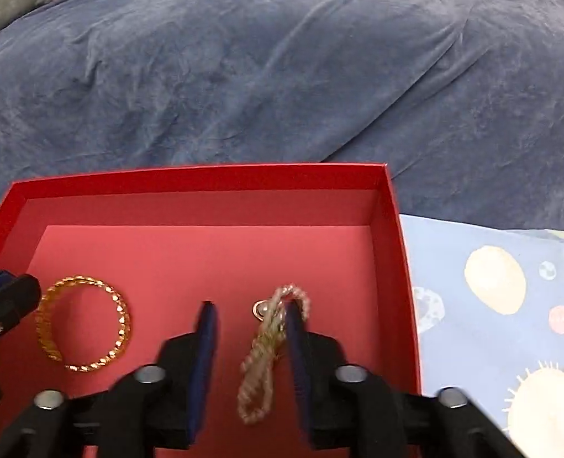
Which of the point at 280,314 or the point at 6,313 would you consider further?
the point at 280,314

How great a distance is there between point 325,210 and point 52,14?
3.017 ft

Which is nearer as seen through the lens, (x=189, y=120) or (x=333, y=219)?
(x=333, y=219)

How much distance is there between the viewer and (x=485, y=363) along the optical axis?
151 mm

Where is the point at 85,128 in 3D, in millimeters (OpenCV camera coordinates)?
(-429, -222, 635)

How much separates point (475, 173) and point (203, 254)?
59.3cm

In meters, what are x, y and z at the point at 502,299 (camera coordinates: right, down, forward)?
(0.135, 0.043, 0.172)

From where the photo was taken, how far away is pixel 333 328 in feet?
0.547

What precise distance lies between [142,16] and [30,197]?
1.615ft

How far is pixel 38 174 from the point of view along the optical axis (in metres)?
0.724

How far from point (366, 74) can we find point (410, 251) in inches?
16.74

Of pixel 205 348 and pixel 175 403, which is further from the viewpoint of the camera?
pixel 205 348

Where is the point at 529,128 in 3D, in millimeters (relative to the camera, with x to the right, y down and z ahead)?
(494, -191, 519)

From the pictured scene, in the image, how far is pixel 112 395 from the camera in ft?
0.213

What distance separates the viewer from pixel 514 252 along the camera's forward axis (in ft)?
0.620

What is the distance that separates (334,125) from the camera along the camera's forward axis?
577 millimetres

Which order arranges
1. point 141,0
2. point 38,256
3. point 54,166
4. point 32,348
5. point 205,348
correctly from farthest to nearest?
point 54,166 → point 141,0 → point 38,256 → point 32,348 → point 205,348

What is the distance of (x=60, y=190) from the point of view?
0.610ft

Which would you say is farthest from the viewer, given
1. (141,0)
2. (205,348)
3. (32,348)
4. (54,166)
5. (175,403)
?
(54,166)

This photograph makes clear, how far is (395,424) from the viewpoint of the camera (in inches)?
2.34

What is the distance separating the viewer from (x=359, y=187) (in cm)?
17.6

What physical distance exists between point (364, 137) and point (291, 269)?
1.528 feet

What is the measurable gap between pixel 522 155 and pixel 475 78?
0.190 metres
